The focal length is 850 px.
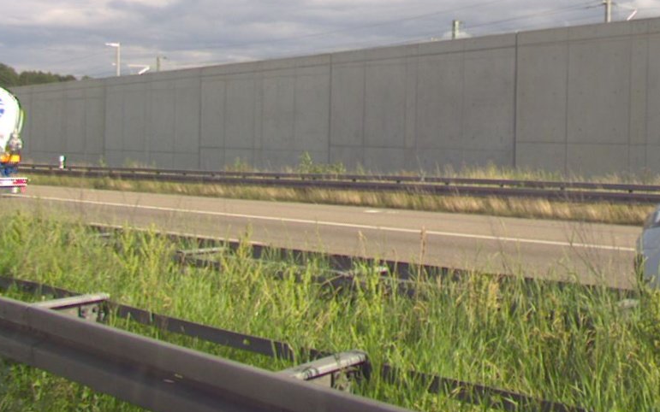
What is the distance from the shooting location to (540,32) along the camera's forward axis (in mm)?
28606

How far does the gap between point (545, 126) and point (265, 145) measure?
15.8 meters

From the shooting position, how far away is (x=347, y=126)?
3627 centimetres

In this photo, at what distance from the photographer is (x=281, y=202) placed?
2958 centimetres

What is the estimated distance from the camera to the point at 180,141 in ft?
151

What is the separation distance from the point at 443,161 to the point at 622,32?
8.78 meters

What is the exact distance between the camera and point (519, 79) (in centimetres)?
2938

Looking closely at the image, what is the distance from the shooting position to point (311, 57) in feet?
124

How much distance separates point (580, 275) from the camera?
426 inches

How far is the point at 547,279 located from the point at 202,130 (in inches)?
1399

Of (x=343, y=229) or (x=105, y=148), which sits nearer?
(x=343, y=229)

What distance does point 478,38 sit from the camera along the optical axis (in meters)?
30.6

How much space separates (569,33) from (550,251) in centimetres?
1586

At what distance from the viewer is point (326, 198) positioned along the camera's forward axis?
92.0 feet

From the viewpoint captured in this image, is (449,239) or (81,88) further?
(81,88)

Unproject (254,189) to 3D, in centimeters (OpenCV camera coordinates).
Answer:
(-258, -58, 3101)

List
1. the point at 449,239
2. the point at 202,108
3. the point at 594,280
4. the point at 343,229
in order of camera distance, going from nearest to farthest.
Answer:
the point at 594,280 → the point at 449,239 → the point at 343,229 → the point at 202,108

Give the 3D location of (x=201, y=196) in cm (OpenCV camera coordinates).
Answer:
(-472, -38, 3317)

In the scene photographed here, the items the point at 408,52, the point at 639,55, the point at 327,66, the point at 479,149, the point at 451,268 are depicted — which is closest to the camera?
the point at 451,268

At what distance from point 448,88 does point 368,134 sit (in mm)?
4696

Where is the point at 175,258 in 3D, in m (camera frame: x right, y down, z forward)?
(-1.15, 0.38, 6.79)

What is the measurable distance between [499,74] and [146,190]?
50.4ft

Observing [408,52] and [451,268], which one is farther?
[408,52]
